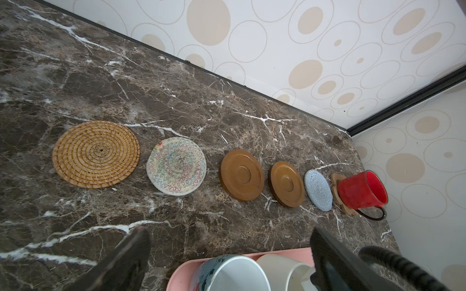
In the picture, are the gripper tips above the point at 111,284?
Yes
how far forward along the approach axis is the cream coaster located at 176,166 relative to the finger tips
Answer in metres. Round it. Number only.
0.19
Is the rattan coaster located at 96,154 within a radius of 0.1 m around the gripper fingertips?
No
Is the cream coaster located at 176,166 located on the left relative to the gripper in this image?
Yes
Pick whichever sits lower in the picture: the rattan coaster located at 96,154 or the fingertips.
The fingertips
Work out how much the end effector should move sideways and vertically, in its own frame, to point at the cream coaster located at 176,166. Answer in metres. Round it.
0.10 left and 0.08 down
